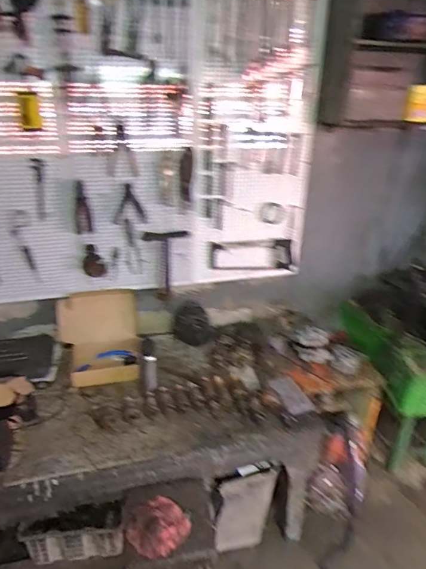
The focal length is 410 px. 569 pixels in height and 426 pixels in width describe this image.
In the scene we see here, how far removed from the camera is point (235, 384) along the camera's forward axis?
1568 millimetres

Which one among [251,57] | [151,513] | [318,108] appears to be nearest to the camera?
[151,513]

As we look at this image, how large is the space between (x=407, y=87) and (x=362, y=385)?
1.242m

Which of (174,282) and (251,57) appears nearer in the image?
(251,57)

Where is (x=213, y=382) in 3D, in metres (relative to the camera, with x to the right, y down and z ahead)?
(0.002, 0.371, 1.569)

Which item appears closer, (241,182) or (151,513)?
(151,513)

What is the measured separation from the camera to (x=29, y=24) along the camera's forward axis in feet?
4.102

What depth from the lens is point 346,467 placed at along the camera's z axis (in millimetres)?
1724

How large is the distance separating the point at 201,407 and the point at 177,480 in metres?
0.252

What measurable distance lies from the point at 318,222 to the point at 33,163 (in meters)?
1.265

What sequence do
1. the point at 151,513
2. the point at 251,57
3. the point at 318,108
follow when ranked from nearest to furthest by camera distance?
the point at 151,513
the point at 251,57
the point at 318,108

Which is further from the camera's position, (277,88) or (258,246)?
(258,246)

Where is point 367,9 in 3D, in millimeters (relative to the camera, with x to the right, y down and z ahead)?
(555, -986, 1459)

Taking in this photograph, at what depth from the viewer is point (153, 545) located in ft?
3.639

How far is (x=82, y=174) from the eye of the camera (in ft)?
4.864

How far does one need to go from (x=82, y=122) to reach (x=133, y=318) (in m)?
0.814

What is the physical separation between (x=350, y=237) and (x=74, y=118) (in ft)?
4.441

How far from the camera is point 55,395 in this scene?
4.846 feet

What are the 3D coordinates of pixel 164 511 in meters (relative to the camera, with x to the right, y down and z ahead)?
(-0.139, 0.641, 1.172)

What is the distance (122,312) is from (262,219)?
730 millimetres

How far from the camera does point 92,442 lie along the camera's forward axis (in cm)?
131.2

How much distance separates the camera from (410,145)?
70.46 inches

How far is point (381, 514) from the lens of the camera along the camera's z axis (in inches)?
70.58
